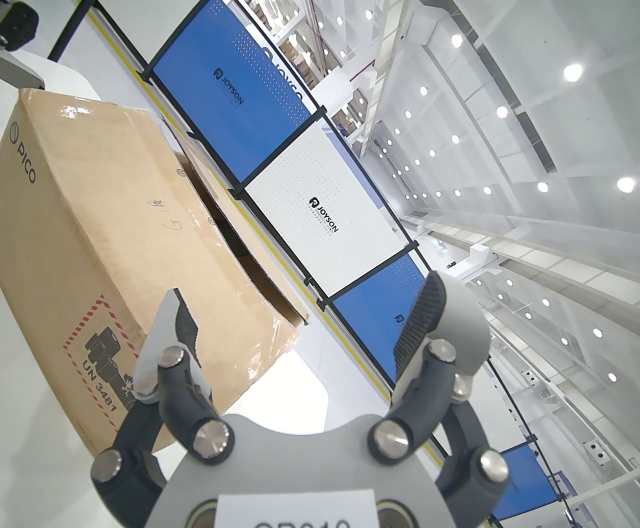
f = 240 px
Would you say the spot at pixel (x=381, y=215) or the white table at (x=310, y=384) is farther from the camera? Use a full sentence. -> For the spot at pixel (x=381, y=215) versus the white table at (x=310, y=384), the deeper object is the spot at pixel (x=381, y=215).
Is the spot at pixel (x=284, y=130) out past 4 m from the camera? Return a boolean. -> False
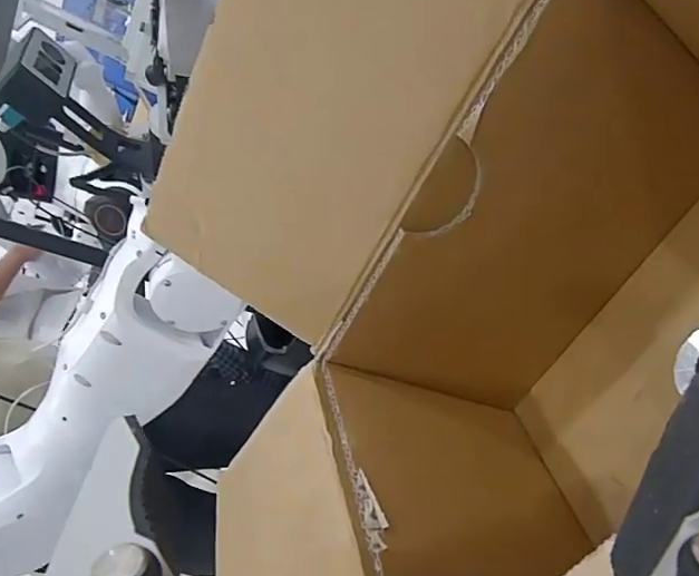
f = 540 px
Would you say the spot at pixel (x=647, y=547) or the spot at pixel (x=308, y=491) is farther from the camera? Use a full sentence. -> For the spot at pixel (x=647, y=547) versus the spot at pixel (x=308, y=491), the deeper object is the spot at pixel (x=308, y=491).
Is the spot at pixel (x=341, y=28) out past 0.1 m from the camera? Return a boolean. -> True
